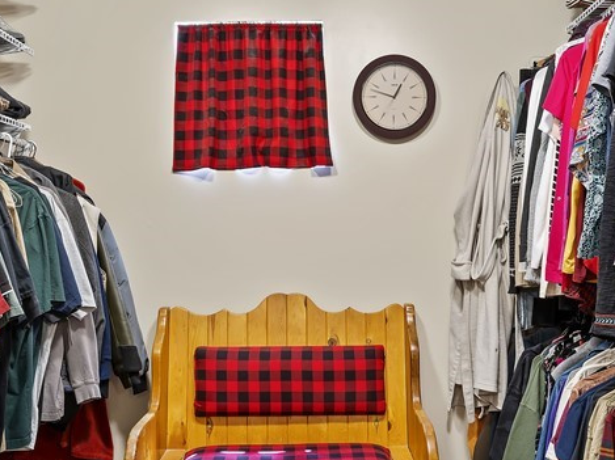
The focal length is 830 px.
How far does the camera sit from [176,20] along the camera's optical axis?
3547mm

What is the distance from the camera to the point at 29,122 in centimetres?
357

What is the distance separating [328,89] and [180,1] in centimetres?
72

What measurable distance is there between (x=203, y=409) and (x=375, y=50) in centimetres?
163

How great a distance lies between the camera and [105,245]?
126 inches

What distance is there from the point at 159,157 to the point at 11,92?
0.68 meters

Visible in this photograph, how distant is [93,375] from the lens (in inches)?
115

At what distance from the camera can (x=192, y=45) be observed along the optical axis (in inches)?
138

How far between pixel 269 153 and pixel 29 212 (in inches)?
42.4

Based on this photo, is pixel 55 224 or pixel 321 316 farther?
pixel 321 316

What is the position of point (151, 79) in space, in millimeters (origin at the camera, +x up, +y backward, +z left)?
(633, -3548, 656)

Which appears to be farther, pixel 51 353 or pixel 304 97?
pixel 304 97

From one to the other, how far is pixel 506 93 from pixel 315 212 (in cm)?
92

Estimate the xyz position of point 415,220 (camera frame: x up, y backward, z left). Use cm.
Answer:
(4, -351, -46)

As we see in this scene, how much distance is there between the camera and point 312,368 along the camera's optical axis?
3.25 meters

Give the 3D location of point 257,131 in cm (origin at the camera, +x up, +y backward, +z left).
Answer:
(41, -350, 21)

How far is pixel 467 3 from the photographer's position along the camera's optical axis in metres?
3.51

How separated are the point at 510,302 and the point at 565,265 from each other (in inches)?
38.6

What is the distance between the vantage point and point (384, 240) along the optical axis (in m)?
3.51

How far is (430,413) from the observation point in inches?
139

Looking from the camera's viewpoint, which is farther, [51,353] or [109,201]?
[109,201]
